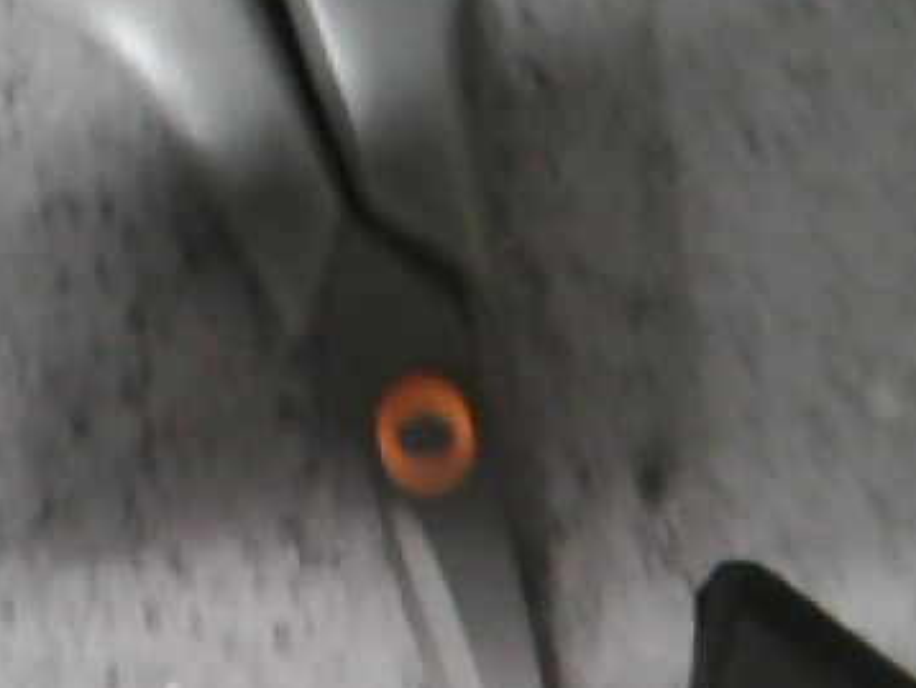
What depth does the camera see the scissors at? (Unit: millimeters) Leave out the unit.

130

